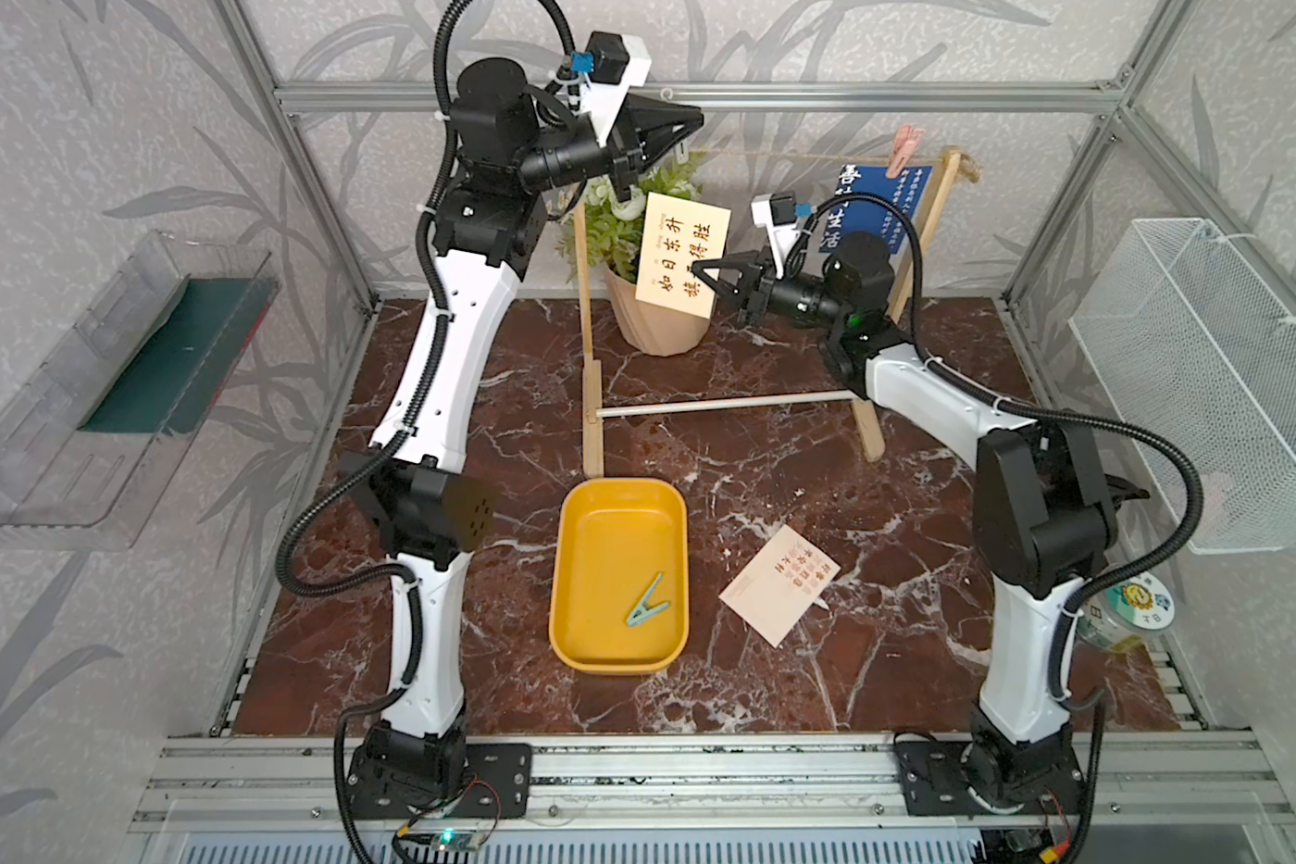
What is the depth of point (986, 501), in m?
0.553
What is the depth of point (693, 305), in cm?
84.0
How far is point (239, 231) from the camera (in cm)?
92.3
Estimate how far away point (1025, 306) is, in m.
1.255
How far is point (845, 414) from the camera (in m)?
1.067
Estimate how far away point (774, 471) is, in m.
1.004
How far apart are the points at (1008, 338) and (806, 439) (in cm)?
43.1
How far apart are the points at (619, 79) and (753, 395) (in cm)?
63.4
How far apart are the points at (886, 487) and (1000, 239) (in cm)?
50.9
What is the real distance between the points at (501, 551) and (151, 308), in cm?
50.1
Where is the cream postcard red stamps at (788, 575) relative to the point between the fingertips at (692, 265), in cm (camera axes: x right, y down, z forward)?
12.9, 39.9, 7.7
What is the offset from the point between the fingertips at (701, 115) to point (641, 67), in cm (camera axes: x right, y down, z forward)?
-5.5, -0.6, -9.6
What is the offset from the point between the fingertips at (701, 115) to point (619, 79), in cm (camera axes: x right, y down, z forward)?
-7.3, 0.1, -8.8
